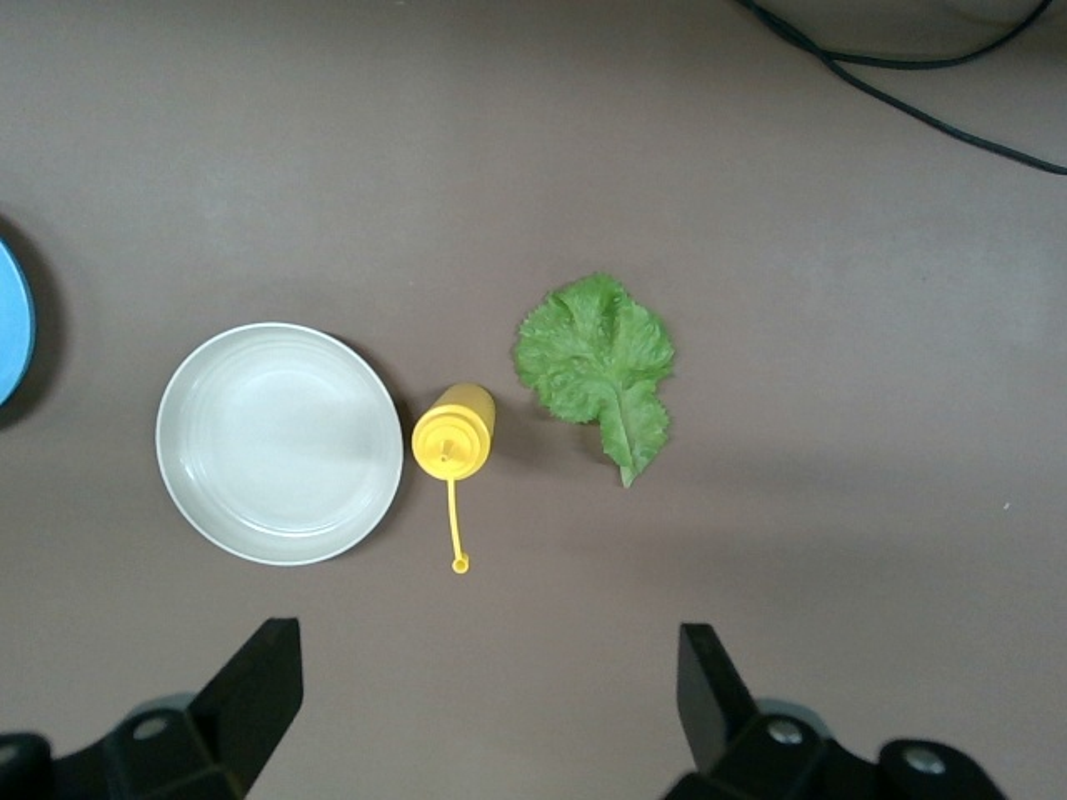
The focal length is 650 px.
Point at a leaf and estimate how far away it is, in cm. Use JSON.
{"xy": [597, 359], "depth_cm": 51.2}
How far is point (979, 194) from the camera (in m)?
0.508
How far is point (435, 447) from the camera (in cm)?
38.2
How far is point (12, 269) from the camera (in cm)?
49.9
